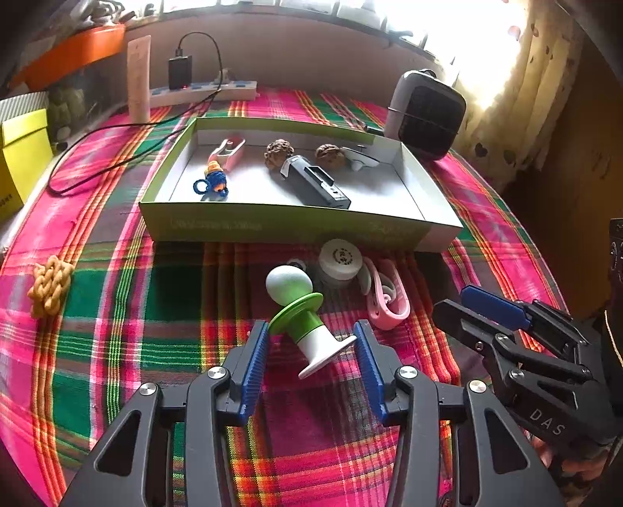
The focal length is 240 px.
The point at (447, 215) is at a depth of 18.8 cm.
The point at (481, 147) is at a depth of 58.0 cm.
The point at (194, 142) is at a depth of 20.8 cm.
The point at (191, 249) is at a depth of 14.7 cm.
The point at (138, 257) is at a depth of 13.5 cm.
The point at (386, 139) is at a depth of 25.0 cm.
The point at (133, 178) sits 17.9 cm from the camera.
